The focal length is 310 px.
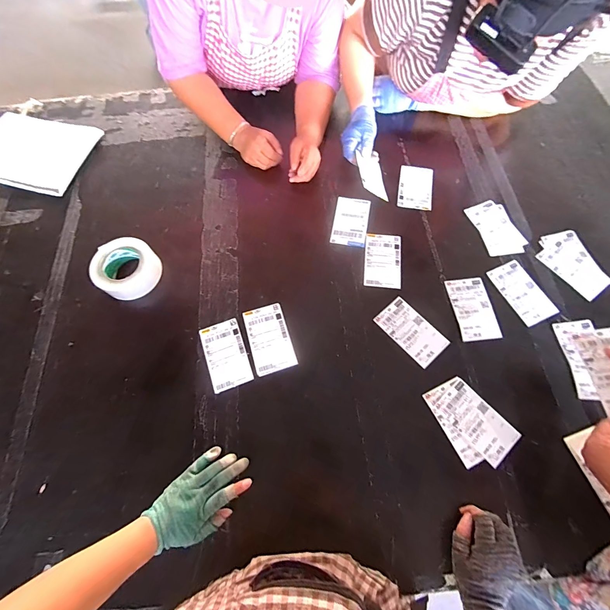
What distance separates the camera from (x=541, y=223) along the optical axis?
751 millimetres

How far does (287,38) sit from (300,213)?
0.42m

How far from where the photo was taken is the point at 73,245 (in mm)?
702

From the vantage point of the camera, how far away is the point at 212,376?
59.1 centimetres

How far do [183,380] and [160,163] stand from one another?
0.57 meters

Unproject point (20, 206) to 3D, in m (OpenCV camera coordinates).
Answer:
(-0.675, -0.235, 0.728)

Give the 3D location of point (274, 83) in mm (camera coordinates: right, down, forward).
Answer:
(-84, -605, 837)

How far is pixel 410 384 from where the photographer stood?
0.59m

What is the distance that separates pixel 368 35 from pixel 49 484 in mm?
1149

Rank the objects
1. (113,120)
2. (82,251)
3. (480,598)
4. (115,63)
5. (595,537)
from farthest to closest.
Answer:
(115,63)
(113,120)
(82,251)
(595,537)
(480,598)

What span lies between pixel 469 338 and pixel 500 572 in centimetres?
37.0

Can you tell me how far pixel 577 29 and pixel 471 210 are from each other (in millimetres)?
368

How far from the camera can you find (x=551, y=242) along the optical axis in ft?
2.37

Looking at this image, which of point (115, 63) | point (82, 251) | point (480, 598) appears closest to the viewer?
point (480, 598)

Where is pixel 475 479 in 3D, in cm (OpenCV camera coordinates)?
(29.6, 30.2, 53.1)

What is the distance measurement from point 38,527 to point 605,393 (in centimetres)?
93.7

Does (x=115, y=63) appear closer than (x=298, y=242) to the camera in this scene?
No

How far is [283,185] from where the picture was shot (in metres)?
0.78

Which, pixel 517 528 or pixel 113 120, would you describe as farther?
pixel 113 120

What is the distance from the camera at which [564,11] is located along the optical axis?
0.43 m

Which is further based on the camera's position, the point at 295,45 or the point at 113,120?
the point at 113,120

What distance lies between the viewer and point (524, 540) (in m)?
0.50

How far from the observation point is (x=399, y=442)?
555 mm
